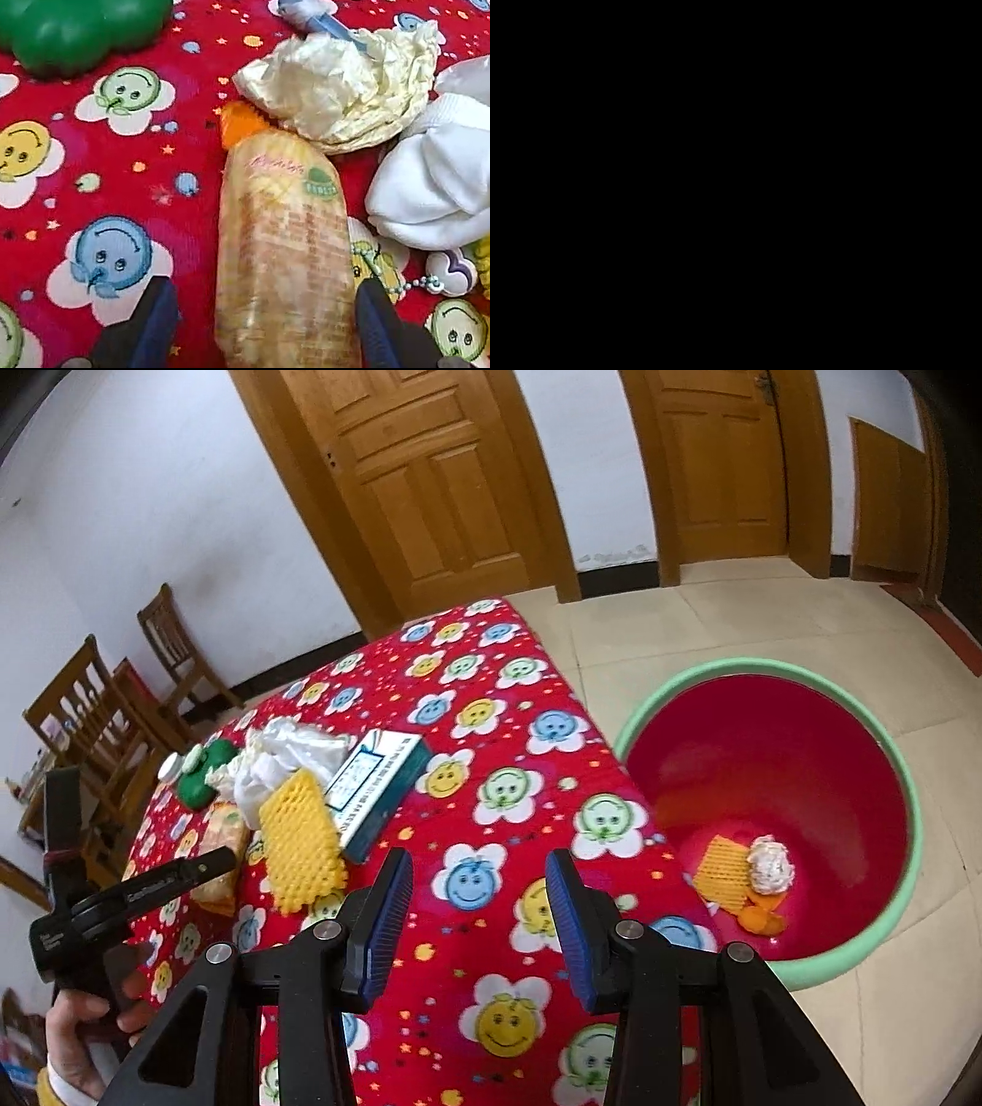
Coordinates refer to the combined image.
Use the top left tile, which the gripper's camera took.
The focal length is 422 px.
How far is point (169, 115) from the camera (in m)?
0.163
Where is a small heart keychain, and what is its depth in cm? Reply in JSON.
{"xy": [450, 274], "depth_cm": 13.5}
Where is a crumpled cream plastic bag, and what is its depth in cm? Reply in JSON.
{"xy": [344, 82], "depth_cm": 13.4}
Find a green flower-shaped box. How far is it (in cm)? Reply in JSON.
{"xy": [77, 14], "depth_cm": 15.7}
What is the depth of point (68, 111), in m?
0.155
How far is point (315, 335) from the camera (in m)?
0.106
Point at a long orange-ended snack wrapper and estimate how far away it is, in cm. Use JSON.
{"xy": [286, 295], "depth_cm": 10.9}
